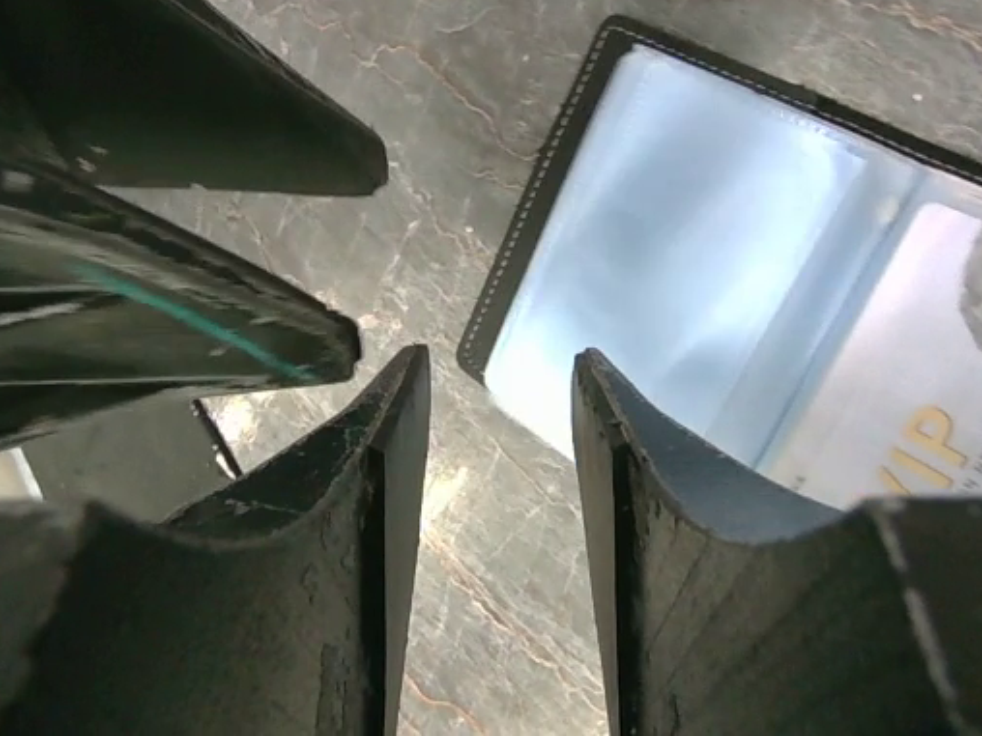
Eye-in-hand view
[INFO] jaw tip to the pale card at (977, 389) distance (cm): 9.2
